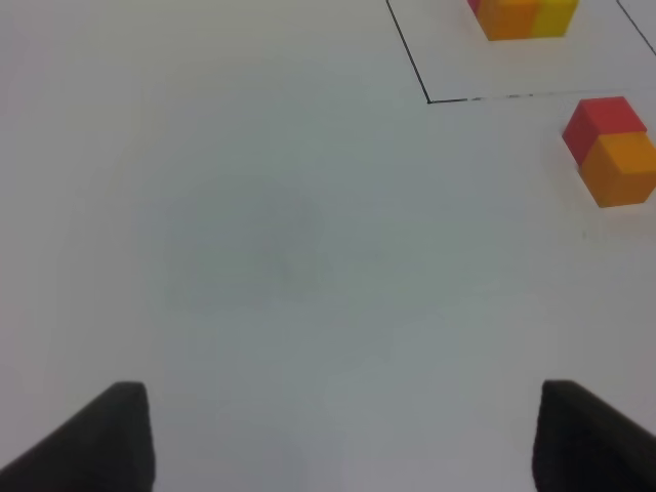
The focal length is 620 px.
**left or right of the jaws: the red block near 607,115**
From what I can see, right.

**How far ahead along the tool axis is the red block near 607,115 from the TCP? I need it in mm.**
Estimated 385 millimetres.

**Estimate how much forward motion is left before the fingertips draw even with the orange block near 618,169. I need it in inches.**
Approximately 13.2 inches.

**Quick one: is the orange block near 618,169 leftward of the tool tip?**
No.

